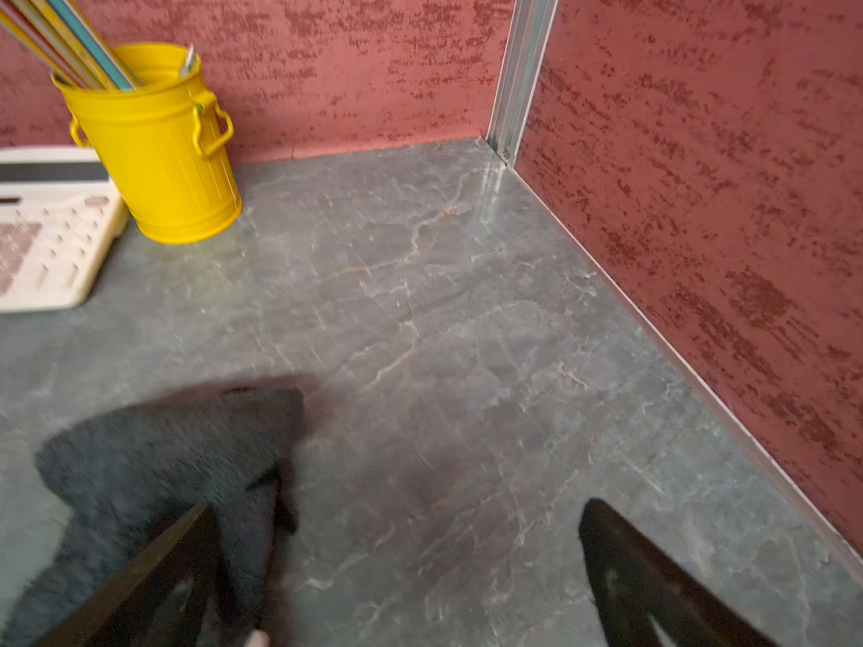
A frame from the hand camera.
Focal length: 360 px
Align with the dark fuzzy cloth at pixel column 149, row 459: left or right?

Left, I think.

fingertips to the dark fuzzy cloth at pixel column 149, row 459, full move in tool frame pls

The gripper should go 101 mm left, 25 mm down and 44 mm forward.

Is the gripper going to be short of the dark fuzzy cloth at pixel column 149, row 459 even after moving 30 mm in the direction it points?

Yes.

